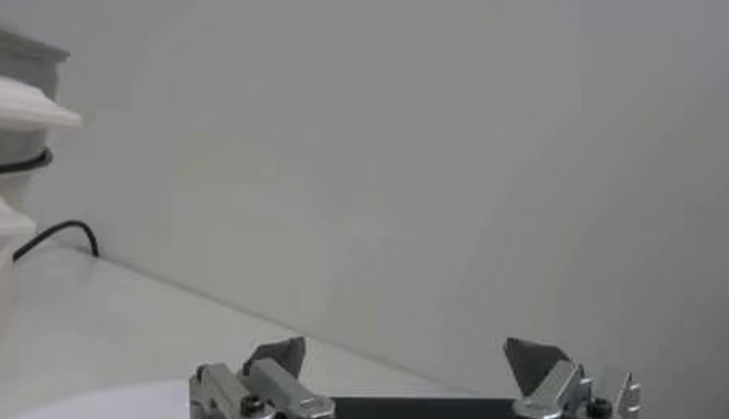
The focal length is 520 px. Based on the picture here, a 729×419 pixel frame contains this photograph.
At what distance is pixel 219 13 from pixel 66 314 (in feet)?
1.133

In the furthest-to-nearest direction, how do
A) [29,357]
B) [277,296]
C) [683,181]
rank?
[277,296] > [683,181] > [29,357]

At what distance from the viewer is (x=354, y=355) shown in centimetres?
56.9

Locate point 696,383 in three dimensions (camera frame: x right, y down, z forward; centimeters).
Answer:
(33.7, 17.6, 51.1)

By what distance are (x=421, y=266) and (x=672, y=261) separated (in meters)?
0.250

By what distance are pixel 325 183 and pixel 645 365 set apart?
0.384 metres

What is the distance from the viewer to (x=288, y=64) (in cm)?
57.1

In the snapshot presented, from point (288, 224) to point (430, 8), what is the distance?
0.890ft

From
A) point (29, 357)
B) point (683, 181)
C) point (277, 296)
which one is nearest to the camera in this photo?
point (29, 357)

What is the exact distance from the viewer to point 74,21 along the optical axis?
24.48 inches

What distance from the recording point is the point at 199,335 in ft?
1.673

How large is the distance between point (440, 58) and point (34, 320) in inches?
17.40

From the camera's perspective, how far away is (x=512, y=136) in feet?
1.724

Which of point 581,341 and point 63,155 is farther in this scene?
point 63,155

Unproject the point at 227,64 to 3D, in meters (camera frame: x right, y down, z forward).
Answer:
(-0.150, -0.159, 0.586)

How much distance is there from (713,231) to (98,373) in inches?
22.06

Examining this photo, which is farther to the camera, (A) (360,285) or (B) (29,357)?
(A) (360,285)

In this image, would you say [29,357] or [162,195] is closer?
[29,357]

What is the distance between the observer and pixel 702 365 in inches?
20.00

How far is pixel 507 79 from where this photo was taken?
1.712ft

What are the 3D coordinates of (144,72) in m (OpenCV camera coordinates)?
(-0.250, -0.155, 0.608)

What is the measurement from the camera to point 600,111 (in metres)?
0.505

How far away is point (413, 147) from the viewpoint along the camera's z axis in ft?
1.797
